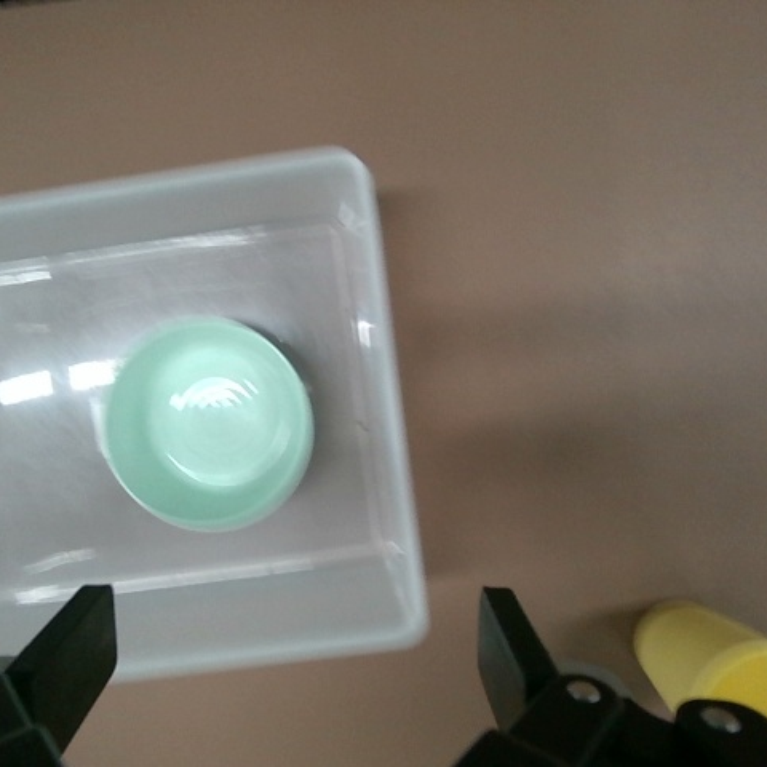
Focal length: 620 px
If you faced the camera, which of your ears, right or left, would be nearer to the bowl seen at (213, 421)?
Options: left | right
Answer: right
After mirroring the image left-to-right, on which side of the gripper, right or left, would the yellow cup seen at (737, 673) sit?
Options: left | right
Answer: left
